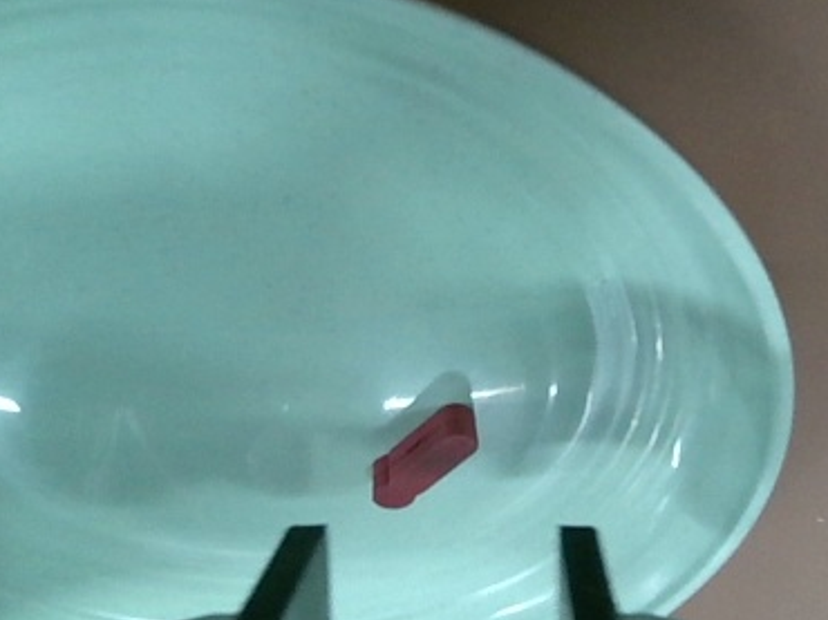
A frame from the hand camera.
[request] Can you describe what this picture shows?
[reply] A camera looks down past two dark gripper fingers at a shiny light green oval dish on a brown surface, with a small dark red object lying in it.
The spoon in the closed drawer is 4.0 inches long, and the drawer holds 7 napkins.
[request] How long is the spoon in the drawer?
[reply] The spoon in the drawer is 4.0 inches long.
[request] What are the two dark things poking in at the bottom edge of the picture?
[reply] The gripper's two fingers
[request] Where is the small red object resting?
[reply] It is lying in the glossy pale green dish.
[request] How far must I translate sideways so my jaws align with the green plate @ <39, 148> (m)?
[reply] 0.056 to the left
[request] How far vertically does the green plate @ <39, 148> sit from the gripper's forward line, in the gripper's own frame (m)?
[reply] 0.079 up
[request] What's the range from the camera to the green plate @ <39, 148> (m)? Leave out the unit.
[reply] 0.126
